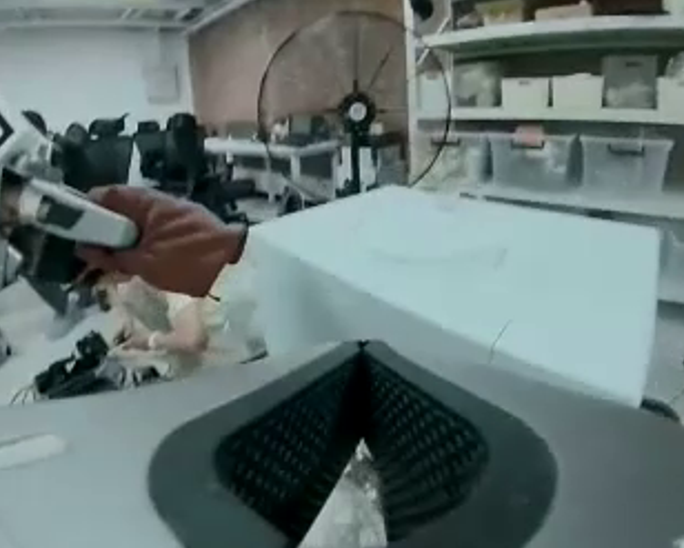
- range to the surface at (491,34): 4 feet.
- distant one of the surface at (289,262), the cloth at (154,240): The surface at (289,262).
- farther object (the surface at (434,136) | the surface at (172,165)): The surface at (172,165).
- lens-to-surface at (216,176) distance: 9 feet.
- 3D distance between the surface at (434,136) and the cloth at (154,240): 6 feet.
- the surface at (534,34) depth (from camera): 4 feet.
